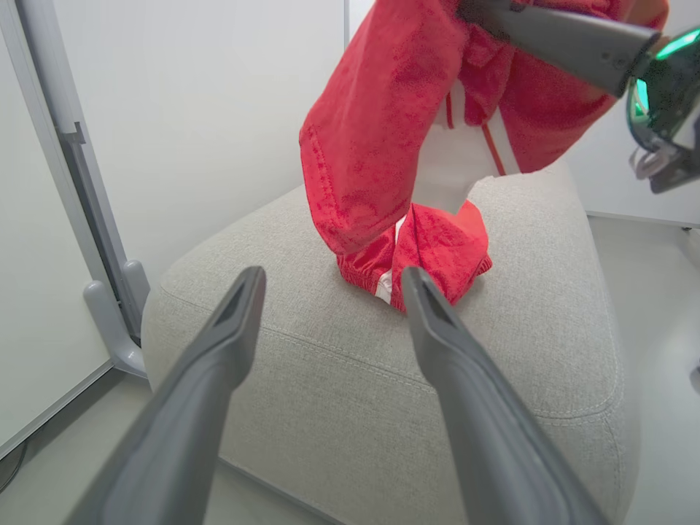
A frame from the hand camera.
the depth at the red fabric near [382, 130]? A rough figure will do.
7 in
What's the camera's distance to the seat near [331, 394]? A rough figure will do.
13 in
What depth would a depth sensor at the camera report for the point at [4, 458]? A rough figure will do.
22 in
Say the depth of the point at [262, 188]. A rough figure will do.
41 in
